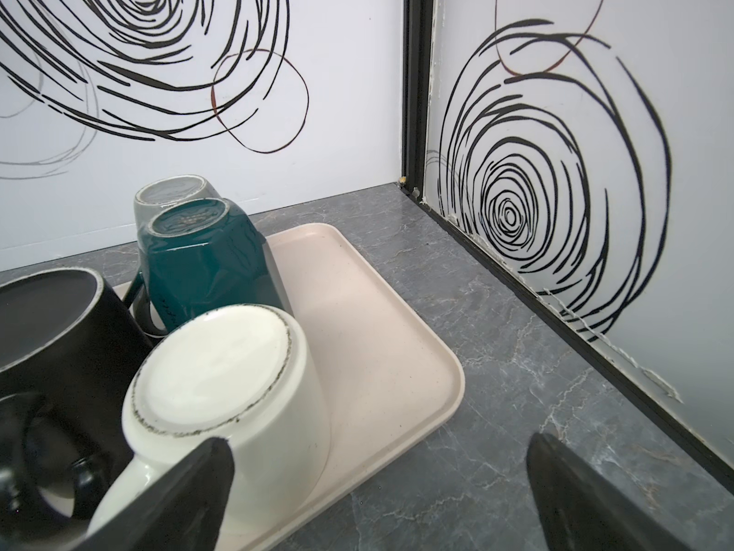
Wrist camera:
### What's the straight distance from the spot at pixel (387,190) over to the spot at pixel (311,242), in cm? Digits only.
16.8

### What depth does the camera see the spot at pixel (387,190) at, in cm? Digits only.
47.8

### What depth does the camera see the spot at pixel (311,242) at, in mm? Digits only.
372

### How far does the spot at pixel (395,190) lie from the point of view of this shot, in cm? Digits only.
47.6

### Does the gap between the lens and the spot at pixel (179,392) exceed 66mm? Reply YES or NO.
YES

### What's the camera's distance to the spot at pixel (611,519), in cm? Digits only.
6.1

